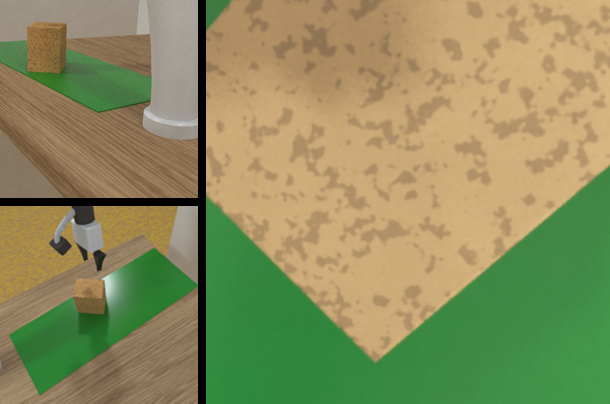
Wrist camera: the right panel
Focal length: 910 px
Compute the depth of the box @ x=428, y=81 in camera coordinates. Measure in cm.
Roughly 16.2 cm from the viewpoint.
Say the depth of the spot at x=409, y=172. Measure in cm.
About 16.8 cm.
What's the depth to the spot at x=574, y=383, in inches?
Depth: 10.9 in.
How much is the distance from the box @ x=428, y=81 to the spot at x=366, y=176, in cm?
They're about 2.1 cm apart.
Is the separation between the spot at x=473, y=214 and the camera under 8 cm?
no
